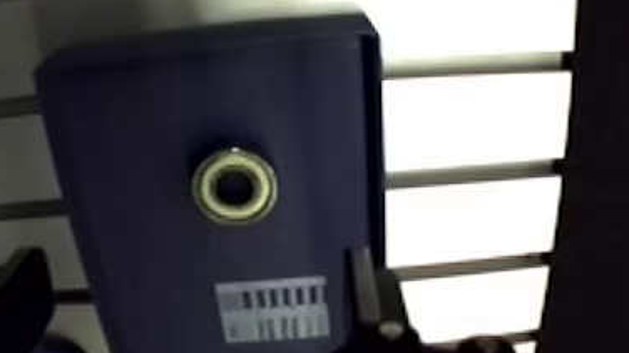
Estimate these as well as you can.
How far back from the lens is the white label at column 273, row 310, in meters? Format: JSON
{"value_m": 0.296}
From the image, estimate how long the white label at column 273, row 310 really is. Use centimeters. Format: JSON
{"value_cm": 4.9}
